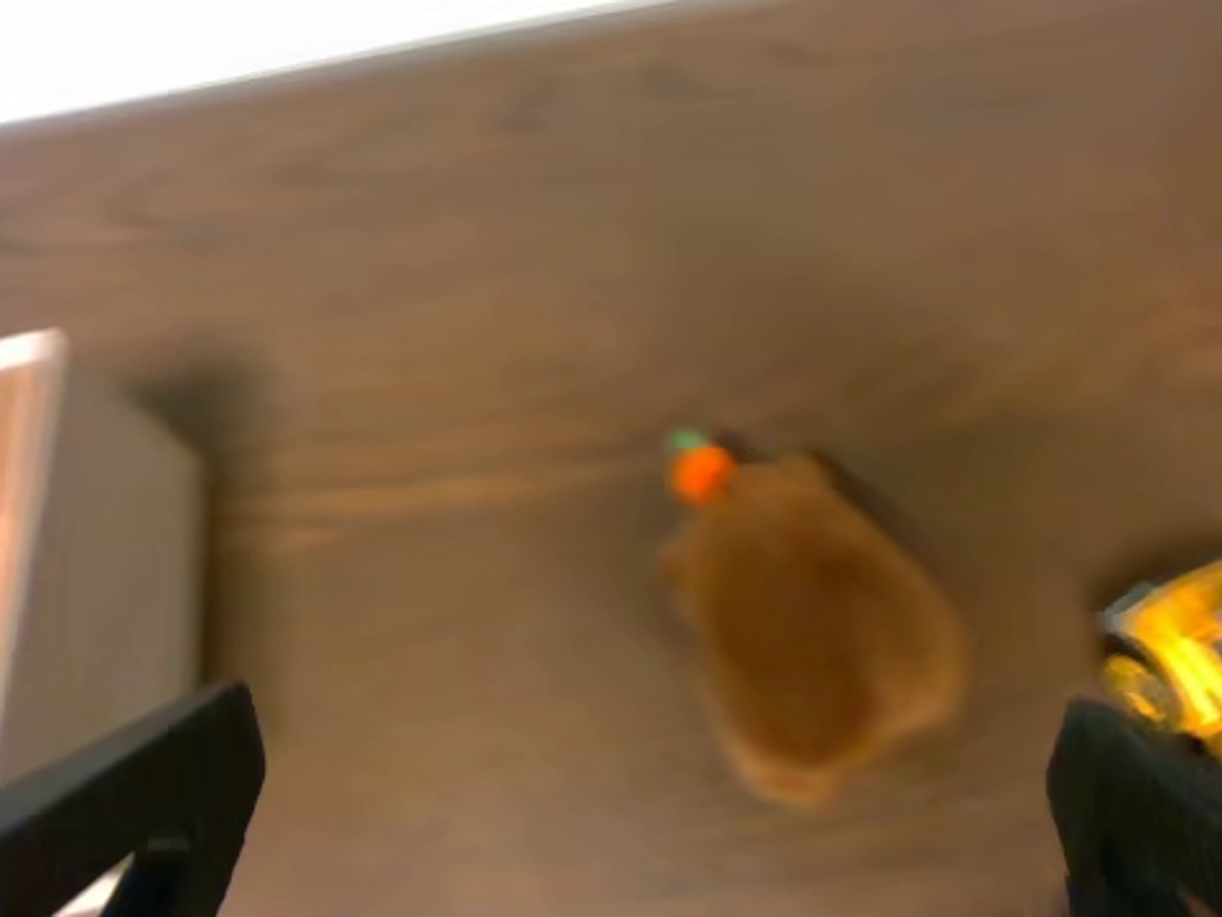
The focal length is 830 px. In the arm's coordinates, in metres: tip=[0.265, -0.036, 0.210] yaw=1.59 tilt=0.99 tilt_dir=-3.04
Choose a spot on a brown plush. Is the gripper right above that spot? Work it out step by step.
Brown plush: pixel (828, 627)
Going straight down, the gripper lands at: (728, 894)
Gap right in the image ~ 0.036 m
Gap up in the image ~ 0.068 m
Image right, in the arm's axes = (cos(yaw), sin(yaw)) = (cos(1.59), sin(1.59)) = (-0.019, 1.000)
Image up, in the arm's axes = (-sin(yaw), cos(yaw)) = (-1.000, -0.019)
Move = gap right * image right + gap up * image up = 0.036 * (-0.019, 1.000) + 0.068 * (-1.000, -0.019) = (-0.069, 0.035) m
Target = tip + move = (0.265, -0.036) + (-0.069, 0.035) = (0.196, -0.001) m
Distance to move = sqrt((-0.069)**2 + 0.035**2) = 0.077 m
Lined up (within 0.02 m)? 0.077 >= 0.02, so no
